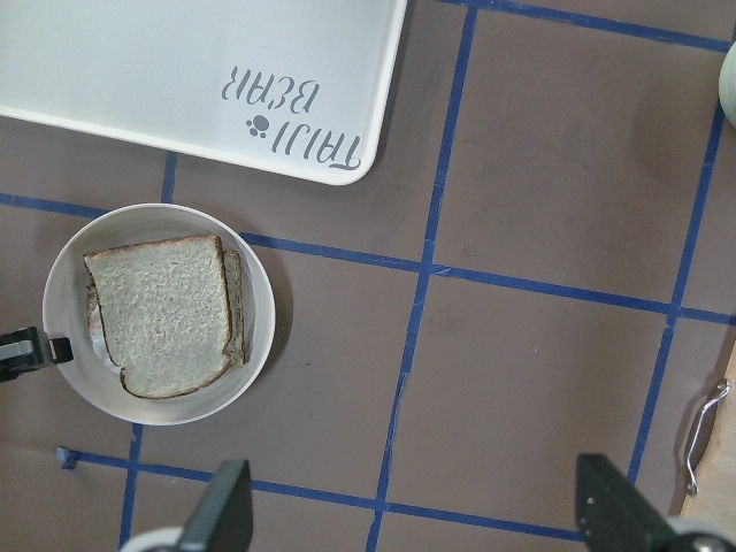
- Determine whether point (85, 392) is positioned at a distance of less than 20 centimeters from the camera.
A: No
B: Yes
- A
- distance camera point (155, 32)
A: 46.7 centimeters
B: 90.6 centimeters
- A
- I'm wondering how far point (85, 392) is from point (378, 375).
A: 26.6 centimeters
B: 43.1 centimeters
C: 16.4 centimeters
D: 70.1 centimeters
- A
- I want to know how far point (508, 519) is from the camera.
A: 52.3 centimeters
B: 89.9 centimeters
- A
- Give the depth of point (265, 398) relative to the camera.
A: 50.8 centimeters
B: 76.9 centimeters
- A
